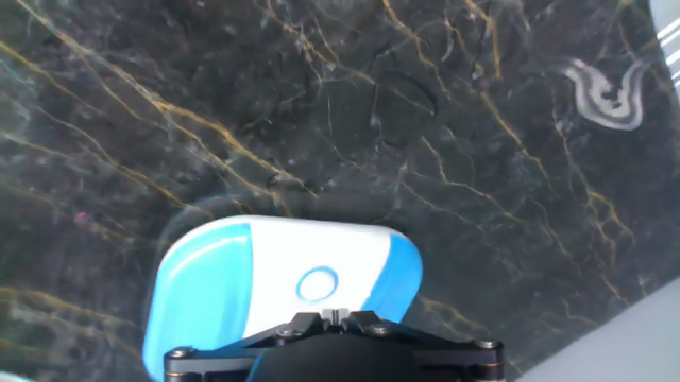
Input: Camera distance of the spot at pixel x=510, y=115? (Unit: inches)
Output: Close to 11.1 in.
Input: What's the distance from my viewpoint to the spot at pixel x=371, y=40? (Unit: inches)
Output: It's 9.0 in away.
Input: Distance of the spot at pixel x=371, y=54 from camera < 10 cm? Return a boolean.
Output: False
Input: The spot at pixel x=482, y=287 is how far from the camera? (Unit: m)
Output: The depth is 0.391 m.
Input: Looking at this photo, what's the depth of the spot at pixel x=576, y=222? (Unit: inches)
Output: Estimated at 14.5 in.
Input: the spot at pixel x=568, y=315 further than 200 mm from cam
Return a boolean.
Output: True
